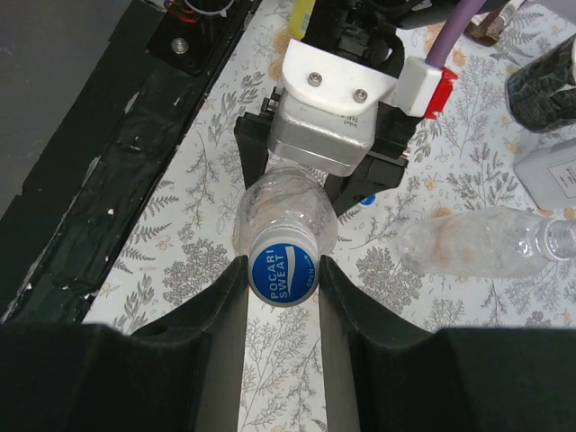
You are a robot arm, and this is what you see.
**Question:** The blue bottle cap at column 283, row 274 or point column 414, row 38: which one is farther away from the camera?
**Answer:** Point column 414, row 38

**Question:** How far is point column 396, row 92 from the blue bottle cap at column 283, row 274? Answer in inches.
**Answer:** Approx. 3.5in

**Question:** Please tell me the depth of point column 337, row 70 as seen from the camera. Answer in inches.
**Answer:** Approx. 5.9in

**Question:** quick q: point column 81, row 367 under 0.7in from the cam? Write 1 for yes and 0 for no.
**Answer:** 0

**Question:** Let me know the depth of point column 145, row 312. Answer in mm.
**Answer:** Approx. 386mm

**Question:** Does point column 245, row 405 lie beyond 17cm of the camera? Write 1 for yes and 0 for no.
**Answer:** 0

